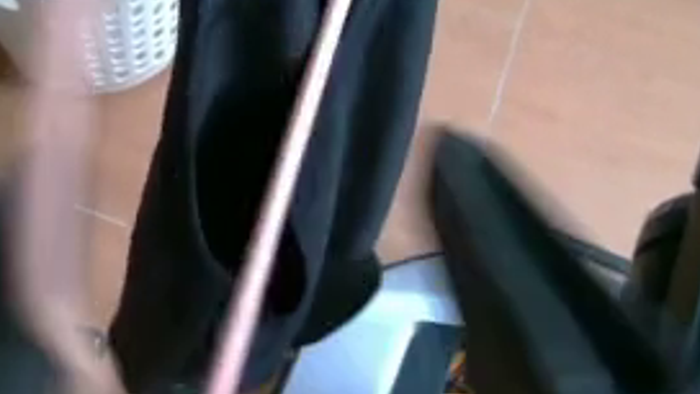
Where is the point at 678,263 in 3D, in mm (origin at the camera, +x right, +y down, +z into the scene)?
(131, 27, 374)

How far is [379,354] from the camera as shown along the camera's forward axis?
905mm

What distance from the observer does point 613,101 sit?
4.474 ft

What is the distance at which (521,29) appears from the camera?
4.574 feet

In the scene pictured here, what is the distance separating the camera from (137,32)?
43.52 inches

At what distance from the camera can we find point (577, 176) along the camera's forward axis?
130.7 centimetres

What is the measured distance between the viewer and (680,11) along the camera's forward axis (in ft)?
4.72

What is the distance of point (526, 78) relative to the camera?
136.3 cm

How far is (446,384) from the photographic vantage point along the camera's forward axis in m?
0.92

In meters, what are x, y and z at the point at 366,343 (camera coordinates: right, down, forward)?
(0.013, 0.154, 0.906)

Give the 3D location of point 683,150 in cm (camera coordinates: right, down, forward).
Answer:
(47.8, -6.9, 134.3)

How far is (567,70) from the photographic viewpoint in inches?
54.13
